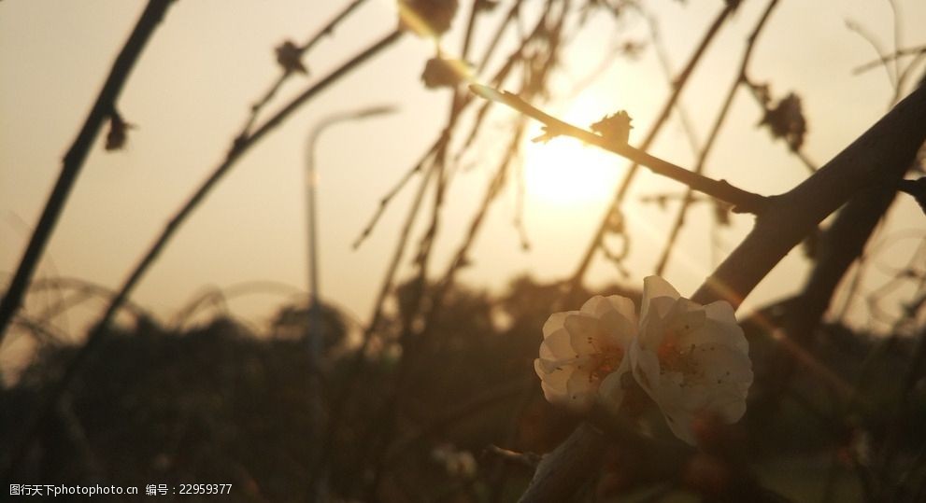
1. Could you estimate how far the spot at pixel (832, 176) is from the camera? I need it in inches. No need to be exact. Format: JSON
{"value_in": 9}
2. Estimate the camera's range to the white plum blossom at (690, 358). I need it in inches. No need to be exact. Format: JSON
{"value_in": 10}
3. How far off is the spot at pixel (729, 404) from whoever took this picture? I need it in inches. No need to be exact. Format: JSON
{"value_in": 10}
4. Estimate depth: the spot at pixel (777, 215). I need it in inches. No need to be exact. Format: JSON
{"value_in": 9}
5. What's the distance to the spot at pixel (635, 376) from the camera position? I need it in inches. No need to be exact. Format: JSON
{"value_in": 9}
